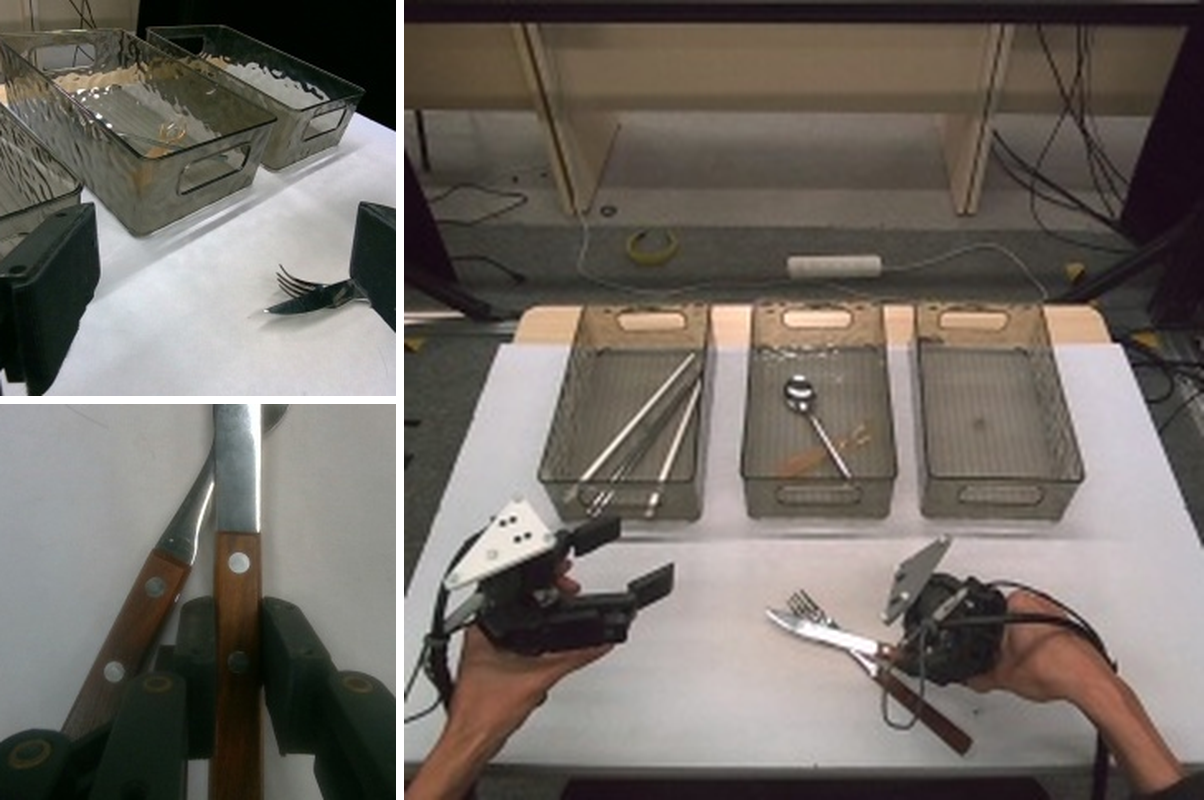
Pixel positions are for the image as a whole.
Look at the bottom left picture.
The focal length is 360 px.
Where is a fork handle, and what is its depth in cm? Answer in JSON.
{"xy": [137, 627], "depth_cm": 9.1}
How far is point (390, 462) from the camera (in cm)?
11.7
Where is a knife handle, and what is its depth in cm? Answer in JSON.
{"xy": [236, 609], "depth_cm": 8.6}
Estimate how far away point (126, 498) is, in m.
0.116
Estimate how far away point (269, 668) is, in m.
0.082
